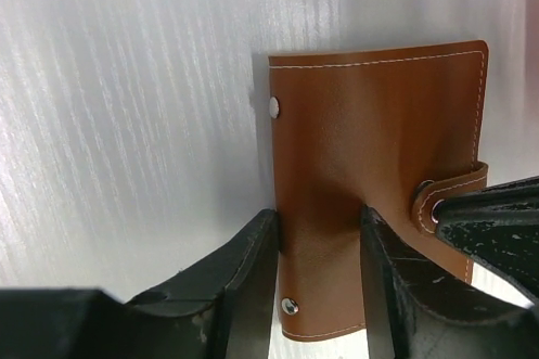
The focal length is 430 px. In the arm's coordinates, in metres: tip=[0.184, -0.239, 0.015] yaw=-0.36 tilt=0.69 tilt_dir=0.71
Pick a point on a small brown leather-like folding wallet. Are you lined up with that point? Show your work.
Small brown leather-like folding wallet: at (377, 128)
Where the gripper would land if it went straight down: (317, 218)
Offset right in the picture ≈ 0.018 m
Offset up in the picture ≈ 0.032 m
Picture right, in the arm's axes = (cos(yaw), sin(yaw)) = (cos(-0.36), sin(-0.36)) = (0.936, -0.352)
Picture up, in the arm's axes = (-sin(yaw), cos(yaw)) = (0.352, 0.936)
Move = offset right · picture right + offset up · picture up = 0.018 · (0.936, -0.352) + 0.032 · (0.352, 0.936) = (0.028, 0.024) m
Target = tip + move = (0.184, -0.239) + (0.028, 0.024) = (0.212, -0.215) m
Length of the move = √(0.028² + 0.024²) = 0.037 m
Lined up (within 0.02 m)? 0.037 ≥ 0.02, so no
